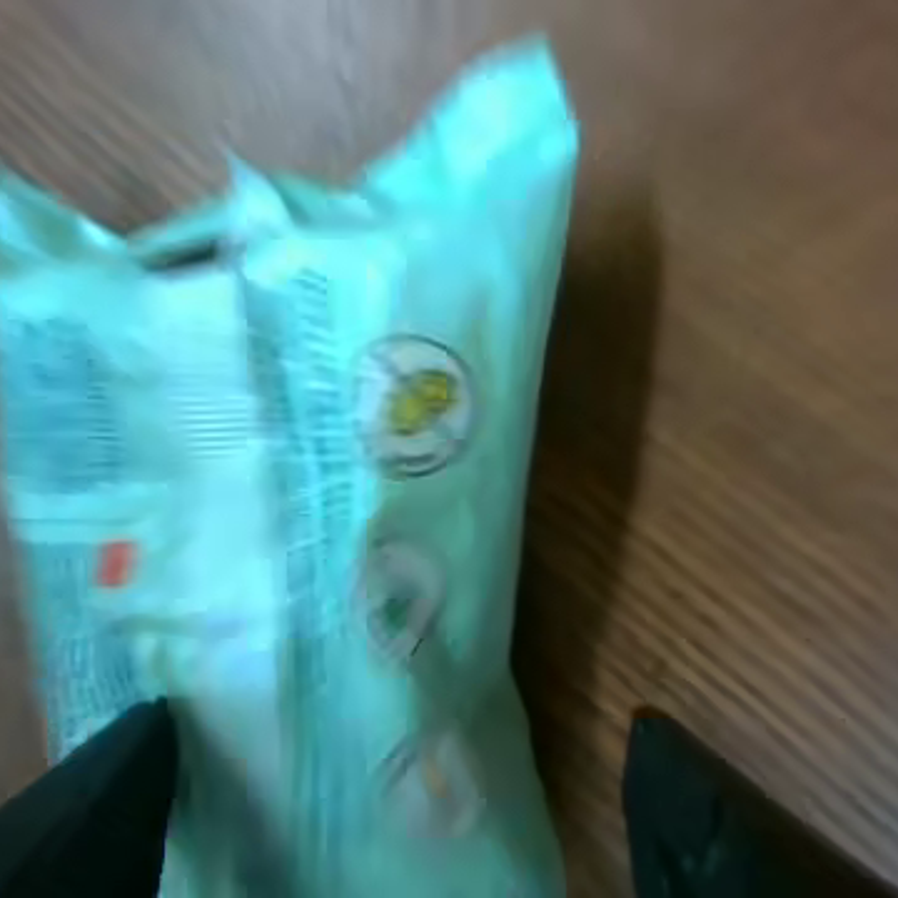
The mint-green snack packet at (265, 360) sits on which side of the fingers, left or right? Answer in a sentence. Compared with the jaws, the mint-green snack packet at (265, 360) is off to the left.
Project the fingertip-to-mint-green snack packet at (265, 360) vector onto the approach axis: how long is it in cm? Answer in a sentence. Along the gripper's pointing direction, the mint-green snack packet at (265, 360) lies ahead of the fingertips by 0.8 cm.
For alignment with the mint-green snack packet at (265, 360), how much vertical motion in the tool frame does the gripper need in cm? Answer in a sentence. In tool coordinates, the vertical delta from the gripper's pointing axis to the mint-green snack packet at (265, 360) is 4.4 cm up.
